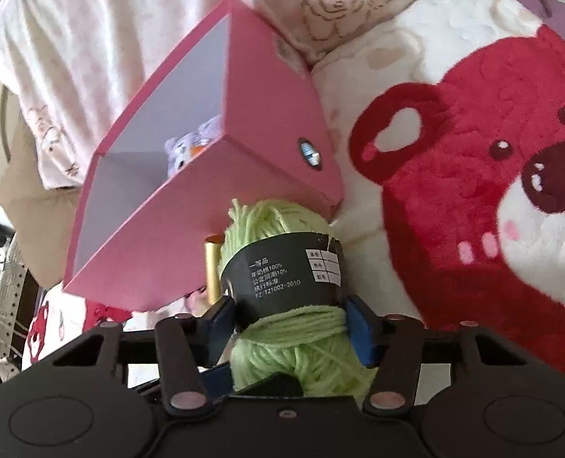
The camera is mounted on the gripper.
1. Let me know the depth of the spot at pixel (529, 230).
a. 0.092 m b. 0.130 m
b.
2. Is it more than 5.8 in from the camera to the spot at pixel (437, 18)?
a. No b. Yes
b.
